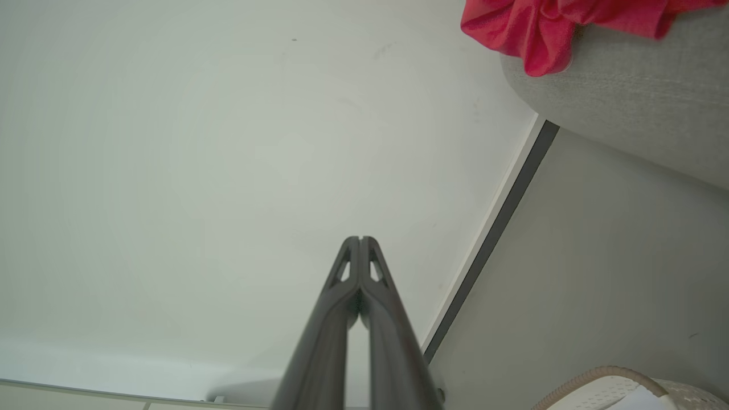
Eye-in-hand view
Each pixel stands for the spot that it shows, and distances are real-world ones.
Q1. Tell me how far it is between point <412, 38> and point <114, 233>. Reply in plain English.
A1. About 80 cm apart.

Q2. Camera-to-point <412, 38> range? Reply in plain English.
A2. Roughly 51 cm from the viewpoint.

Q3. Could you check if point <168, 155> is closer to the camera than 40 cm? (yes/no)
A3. no

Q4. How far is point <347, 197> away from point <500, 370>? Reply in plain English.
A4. About 57 cm.

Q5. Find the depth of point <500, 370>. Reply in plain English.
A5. Estimated at 69 cm.

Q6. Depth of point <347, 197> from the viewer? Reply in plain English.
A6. It's roughly 67 cm from the lens.

